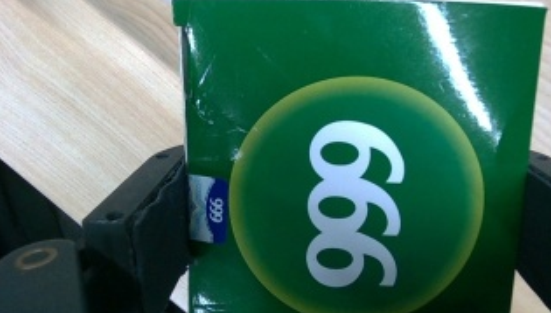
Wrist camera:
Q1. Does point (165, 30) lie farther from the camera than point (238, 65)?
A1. yes

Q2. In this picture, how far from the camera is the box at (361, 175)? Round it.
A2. Around 0.08 metres.

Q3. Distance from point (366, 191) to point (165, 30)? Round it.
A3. Close to 0.19 metres.

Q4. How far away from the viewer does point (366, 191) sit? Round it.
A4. Roughly 0.08 metres from the viewpoint.

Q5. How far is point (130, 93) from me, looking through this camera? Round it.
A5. The camera is 0.23 metres from point (130, 93).

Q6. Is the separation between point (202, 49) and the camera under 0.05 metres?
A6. no

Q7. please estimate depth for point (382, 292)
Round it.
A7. Approximately 0.08 metres.

